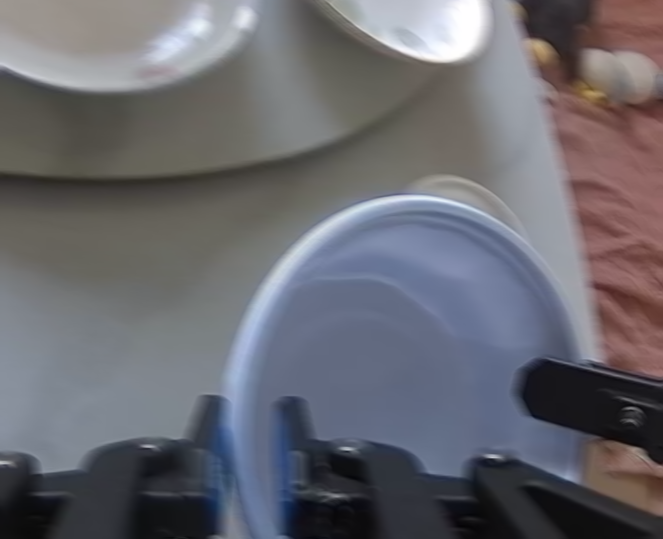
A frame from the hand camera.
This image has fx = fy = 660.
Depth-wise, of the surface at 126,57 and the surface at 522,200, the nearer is the surface at 126,57.
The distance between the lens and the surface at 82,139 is 336mm.
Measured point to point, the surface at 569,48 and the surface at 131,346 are 1274mm apart.
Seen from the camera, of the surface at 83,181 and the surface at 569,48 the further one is the surface at 569,48.
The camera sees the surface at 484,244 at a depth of 196mm.
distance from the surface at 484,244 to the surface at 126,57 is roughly 248mm
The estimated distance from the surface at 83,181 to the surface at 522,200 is 354mm.
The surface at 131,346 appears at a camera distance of 341mm.
